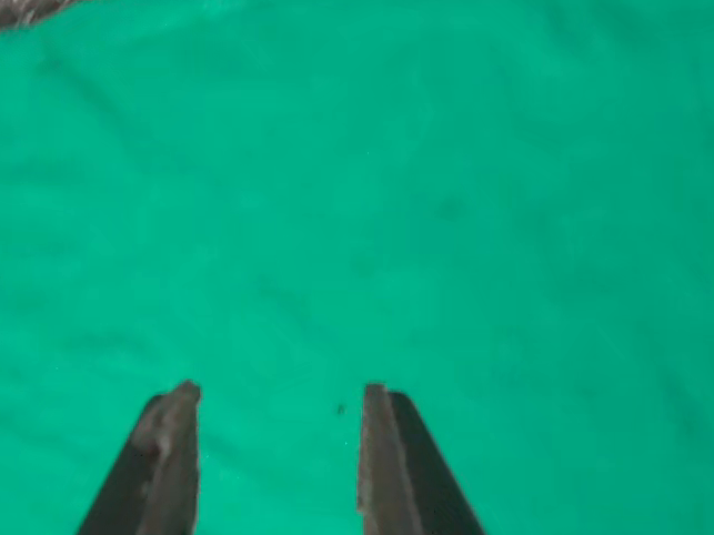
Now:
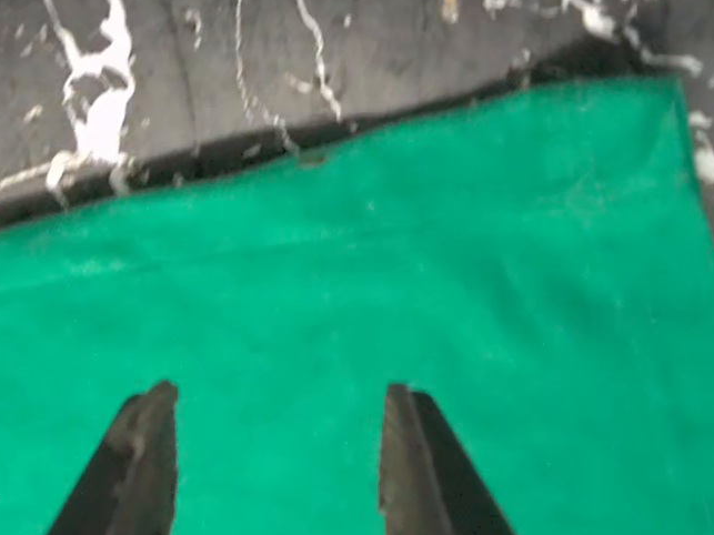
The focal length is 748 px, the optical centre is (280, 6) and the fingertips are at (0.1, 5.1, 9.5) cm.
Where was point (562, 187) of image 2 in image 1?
out of view
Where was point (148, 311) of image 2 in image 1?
[263, 48]
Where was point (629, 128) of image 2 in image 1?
out of view
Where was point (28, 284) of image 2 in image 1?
[167, 26]
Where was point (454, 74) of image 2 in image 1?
out of view
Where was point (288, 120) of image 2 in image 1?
out of view
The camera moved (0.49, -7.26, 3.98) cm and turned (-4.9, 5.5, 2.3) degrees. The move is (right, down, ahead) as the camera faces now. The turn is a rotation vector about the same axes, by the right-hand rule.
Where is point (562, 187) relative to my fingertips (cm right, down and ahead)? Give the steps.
Same point in image 1: out of view, so can't triangulate
Estimated depth ≈ 14.0 cm
Right of the camera ≈ 5.3 cm
Down from the camera ≈ 3.2 cm
Offset = (right, down, depth) - fingertips = (5.3, 3.2, 14.0) - (0.1, 5.1, 9.5) = (5.2, -1.9, 4.5) cm
If I closed now, would that point be between the fingertips? no
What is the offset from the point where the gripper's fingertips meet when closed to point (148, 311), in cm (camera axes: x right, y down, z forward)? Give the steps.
Same point in image 1: (263, 48)
Lens distortion: small
Without the rotation = (263, 48) rotated by (4.9, -5.5, -2.3) degrees = (191, -14)
Parallax in y = -14 - 311 = -325 px
Pixels from centre = -14 - 6 = -20 px
Depth = (focal length · move down - pixels from centre · move ahead) / parallax = (748 · (-7.26) - (-20) · 3.98) / (-325) = (-5430.48 - (-79.6)) / (-325) = -5350.88 / (-325) = 16.5 cm
Right of the camera ≈ -2.9 cm
Down from the camera ≈ 6.3 cm
Offset = (right, down, depth) - fingertips = (-2.9, 6.3, 16.5) - (0.1, 5.1, 9.5) = (-3.0, 1.2, 7.0) cm
If I closed now, would that point be between the fingertips? no
